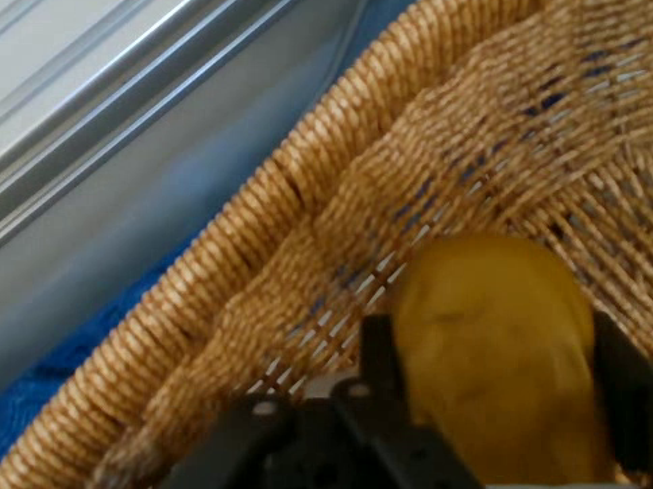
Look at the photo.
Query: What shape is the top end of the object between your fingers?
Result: Rounded, like a dome
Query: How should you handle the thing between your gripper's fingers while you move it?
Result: Grip gently but securely
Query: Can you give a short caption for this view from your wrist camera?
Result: A gripper holds a rounded, yellowish-brown object over a woven basket.
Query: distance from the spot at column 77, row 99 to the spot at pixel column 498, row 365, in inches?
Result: 8.5 inches.
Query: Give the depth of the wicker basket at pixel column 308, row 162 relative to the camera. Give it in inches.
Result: 7.1 inches.
